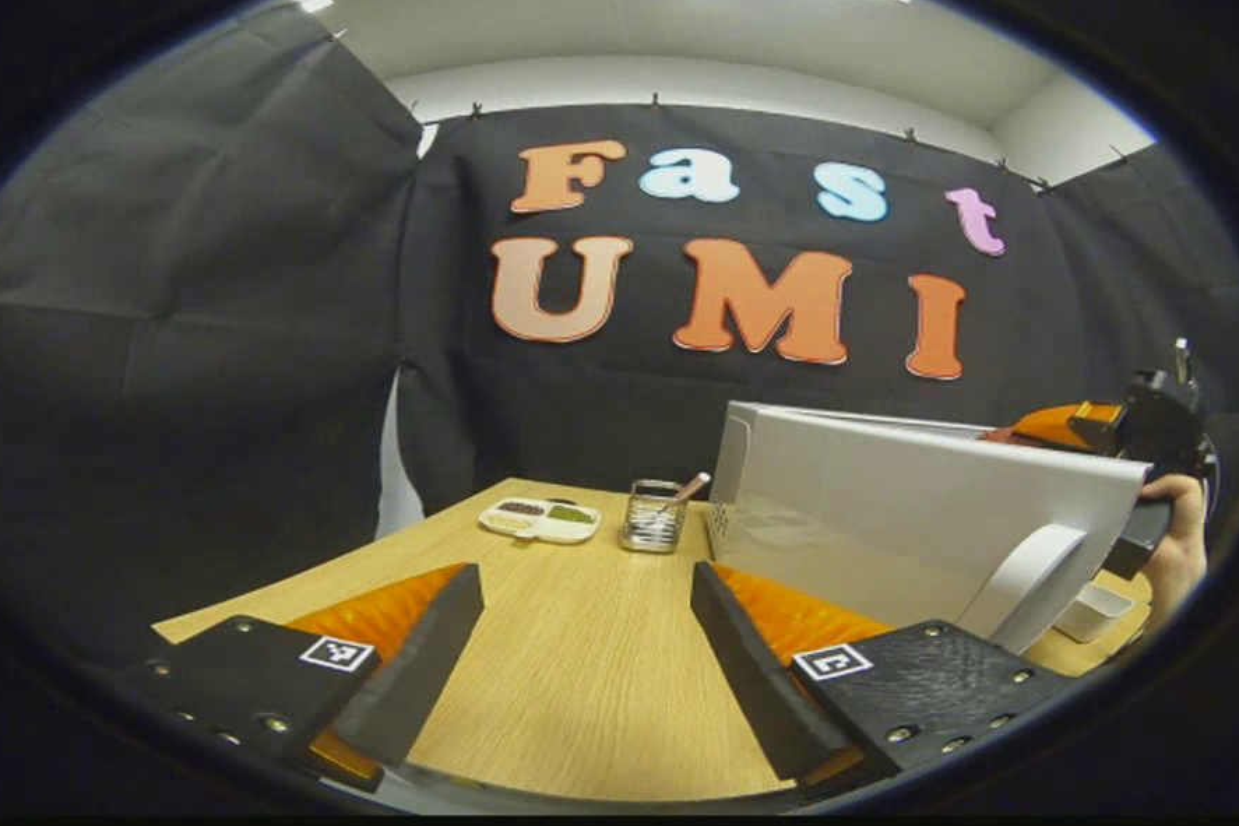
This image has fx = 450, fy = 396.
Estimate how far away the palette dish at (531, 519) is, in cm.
66.3
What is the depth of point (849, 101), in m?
0.814
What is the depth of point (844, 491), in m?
0.312
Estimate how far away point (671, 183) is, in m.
0.906
